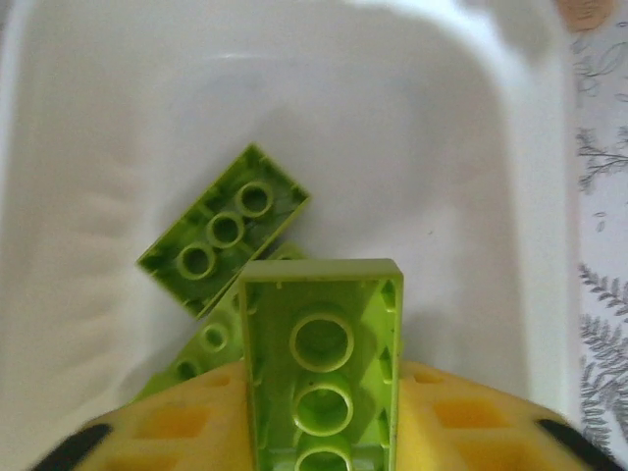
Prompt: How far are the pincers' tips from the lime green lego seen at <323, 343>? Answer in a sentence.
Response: From the end effector fingertips to the lime green lego seen at <323, 343> it is 0.016 m.

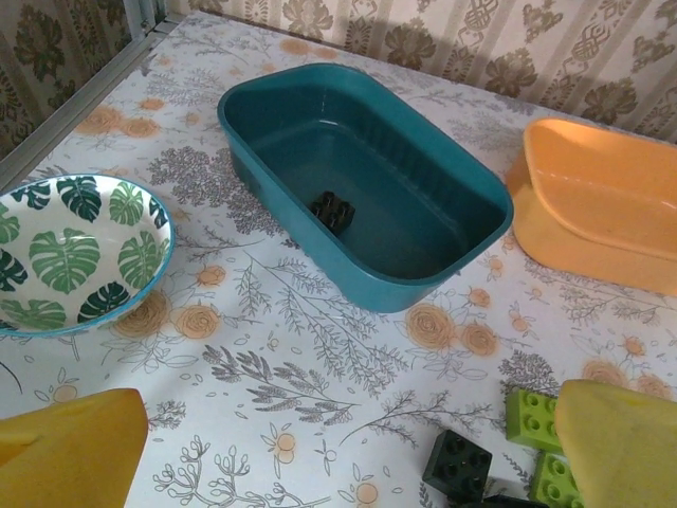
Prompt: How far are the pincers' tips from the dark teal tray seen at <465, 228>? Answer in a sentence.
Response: From the end effector fingertips to the dark teal tray it is 0.309 m.

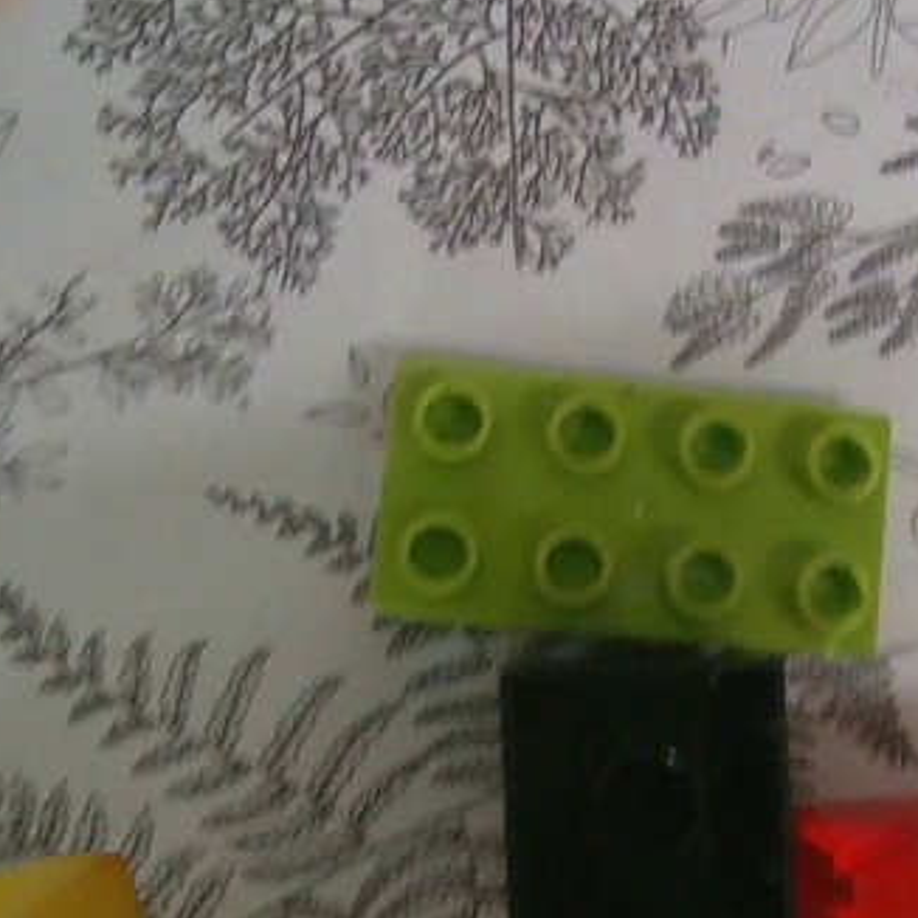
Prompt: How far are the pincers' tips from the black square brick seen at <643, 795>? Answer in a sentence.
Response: From the end effector fingertips to the black square brick seen at <643, 795> it is 0.028 m.

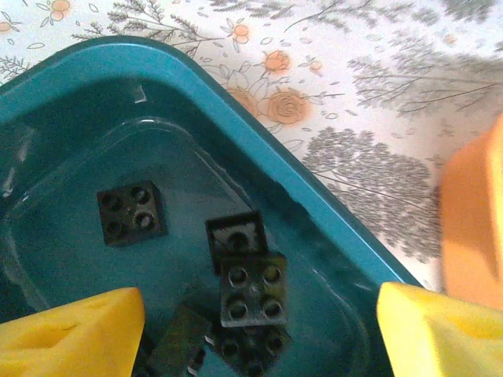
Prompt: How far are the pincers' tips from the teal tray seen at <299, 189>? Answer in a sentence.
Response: From the end effector fingertips to the teal tray seen at <299, 189> it is 0.067 m.

